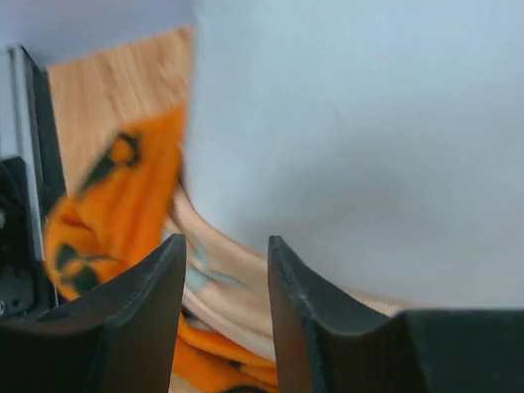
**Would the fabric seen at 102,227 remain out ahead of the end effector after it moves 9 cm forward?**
no

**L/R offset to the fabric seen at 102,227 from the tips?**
left 76 mm

